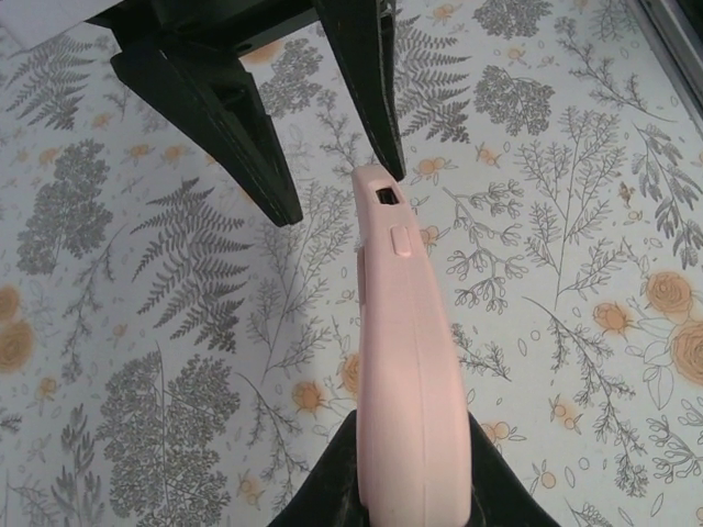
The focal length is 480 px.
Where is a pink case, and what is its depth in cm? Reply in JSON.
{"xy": [414, 433], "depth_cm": 5.7}
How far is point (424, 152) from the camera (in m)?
0.366
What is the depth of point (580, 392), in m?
0.288
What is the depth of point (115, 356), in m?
0.352
